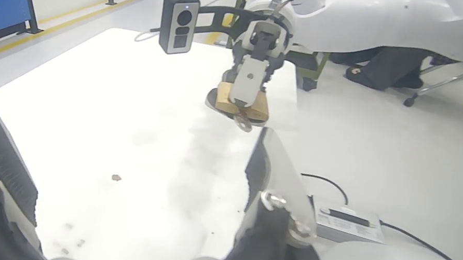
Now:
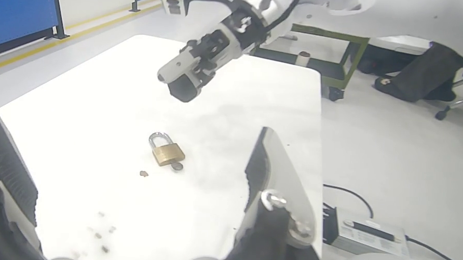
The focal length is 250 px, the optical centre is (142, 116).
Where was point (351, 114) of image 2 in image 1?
[324, 103]
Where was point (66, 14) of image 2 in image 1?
[39, 8]
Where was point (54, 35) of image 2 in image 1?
[27, 29]
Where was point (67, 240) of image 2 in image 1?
hidden
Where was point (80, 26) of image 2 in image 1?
[54, 20]
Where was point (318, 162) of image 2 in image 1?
[296, 157]
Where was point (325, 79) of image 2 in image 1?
[299, 70]
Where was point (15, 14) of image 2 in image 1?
out of view
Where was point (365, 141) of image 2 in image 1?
[338, 130]
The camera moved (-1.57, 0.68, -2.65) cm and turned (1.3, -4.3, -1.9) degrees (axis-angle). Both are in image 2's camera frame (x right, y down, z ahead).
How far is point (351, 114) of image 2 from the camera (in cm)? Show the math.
In image 1: (324, 103)
Lens distortion: too large to triangulate
Depth by eye ≈ 166.2 cm
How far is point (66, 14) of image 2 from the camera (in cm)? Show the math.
In image 1: (39, 8)
Lens distortion: small
Without the rotation = (39, 8) rotated by (-1.3, 4.3, 1.9) degrees = (65, 15)
Shift in x = 65 - 66 = -1 px, too small to triangulate
Depth by eye ≈ 264.2 cm
